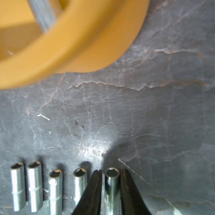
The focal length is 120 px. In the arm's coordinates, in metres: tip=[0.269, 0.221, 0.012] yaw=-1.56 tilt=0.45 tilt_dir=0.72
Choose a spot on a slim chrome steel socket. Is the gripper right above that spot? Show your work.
Slim chrome steel socket: pixel (111, 190)
Where the gripper would land: (111, 175)
Error right in the picture ≈ 0.004 m
Error up in the picture ≈ 0.001 m
Picture right, in the arm's axes = (cos(yaw), sin(yaw)) = (cos(-1.56), sin(-1.56)) = (0.011, -1.000)
Picture up, in the arm's axes = (-sin(yaw), cos(yaw)) = (1.000, 0.011)
Move = error right × picture right + error up × picture up = 0.004 × (0.011, -1.000) + 0.001 × (1.000, 0.011) = (0.001, -0.004) m
Goal = tip + move = (0.269, 0.221) + (0.001, -0.004) = (0.270, 0.217) m
Length of the move = √(0.001² + (-0.004)²) = 0.004 m
Lined up (within 0.02 m)? 0.004 < 0.02, so yes
